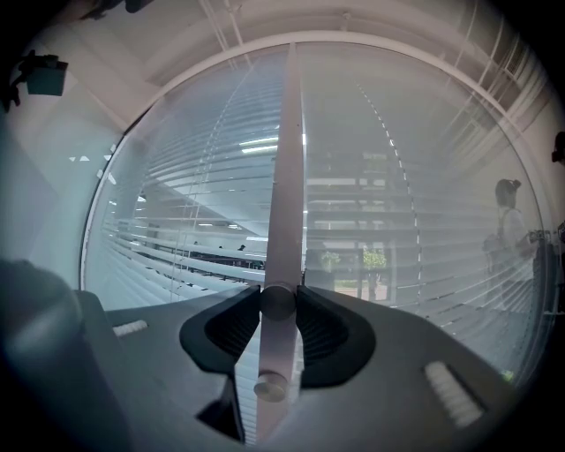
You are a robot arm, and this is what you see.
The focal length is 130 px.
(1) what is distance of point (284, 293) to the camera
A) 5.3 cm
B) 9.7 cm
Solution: B
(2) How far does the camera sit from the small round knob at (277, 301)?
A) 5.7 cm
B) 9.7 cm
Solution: B
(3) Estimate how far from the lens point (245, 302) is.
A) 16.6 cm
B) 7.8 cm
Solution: B
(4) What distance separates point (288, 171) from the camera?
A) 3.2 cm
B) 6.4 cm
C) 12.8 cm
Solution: C
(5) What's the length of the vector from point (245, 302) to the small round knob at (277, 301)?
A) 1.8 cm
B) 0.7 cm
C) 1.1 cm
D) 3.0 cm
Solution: D
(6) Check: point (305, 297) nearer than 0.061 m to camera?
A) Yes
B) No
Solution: B
